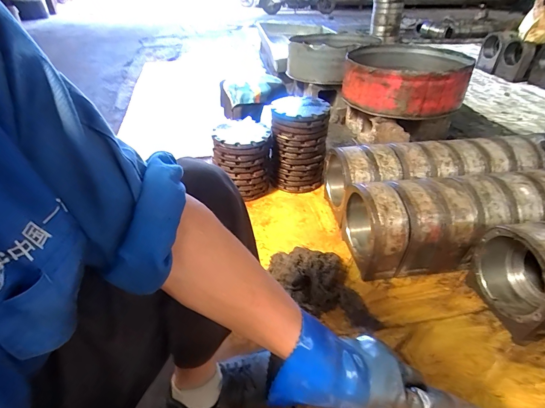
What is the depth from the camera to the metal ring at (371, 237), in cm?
93.8
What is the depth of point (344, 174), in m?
1.077
